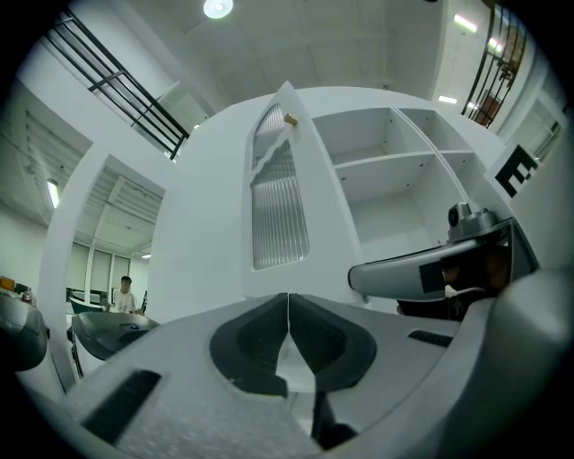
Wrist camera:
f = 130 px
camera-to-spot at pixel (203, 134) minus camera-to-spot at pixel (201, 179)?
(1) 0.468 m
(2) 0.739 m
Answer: 1
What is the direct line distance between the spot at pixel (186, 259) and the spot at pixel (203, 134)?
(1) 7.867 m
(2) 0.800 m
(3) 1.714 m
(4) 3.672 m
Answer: 3
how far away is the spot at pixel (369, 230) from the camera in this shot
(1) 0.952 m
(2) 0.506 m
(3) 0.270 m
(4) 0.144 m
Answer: 2
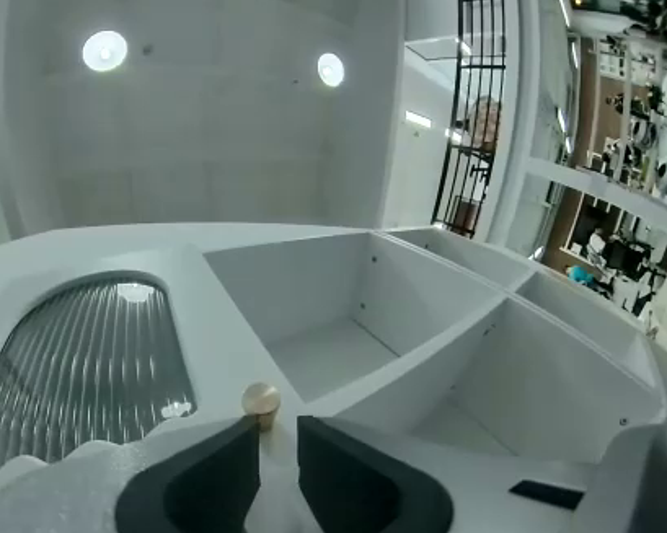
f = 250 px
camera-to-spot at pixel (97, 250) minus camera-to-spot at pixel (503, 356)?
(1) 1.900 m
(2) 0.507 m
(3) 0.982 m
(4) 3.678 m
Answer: 2
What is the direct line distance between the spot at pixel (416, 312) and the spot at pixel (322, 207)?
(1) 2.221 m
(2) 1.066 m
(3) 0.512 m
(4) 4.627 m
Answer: 4
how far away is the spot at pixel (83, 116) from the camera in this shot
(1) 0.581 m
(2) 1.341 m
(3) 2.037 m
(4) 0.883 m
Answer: 3
